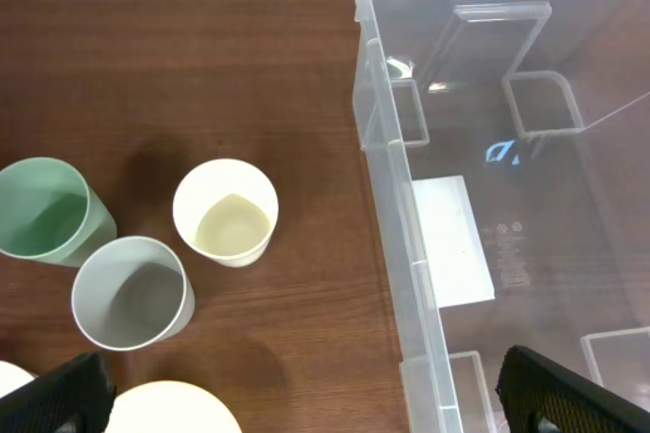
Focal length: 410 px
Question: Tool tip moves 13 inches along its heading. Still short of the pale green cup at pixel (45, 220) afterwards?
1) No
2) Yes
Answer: 1

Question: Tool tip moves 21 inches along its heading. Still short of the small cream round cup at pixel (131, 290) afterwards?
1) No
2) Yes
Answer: 1

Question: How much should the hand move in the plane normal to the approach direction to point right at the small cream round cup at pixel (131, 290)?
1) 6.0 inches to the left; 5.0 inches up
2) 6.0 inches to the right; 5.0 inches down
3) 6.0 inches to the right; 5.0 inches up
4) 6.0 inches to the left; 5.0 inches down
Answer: 4

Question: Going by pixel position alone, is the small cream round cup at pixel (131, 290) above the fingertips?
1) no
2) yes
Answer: 2

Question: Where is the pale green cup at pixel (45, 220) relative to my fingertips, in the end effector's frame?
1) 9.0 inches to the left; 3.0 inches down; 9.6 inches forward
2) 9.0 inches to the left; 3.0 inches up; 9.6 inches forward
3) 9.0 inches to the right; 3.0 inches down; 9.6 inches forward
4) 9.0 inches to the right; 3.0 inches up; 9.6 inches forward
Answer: 1

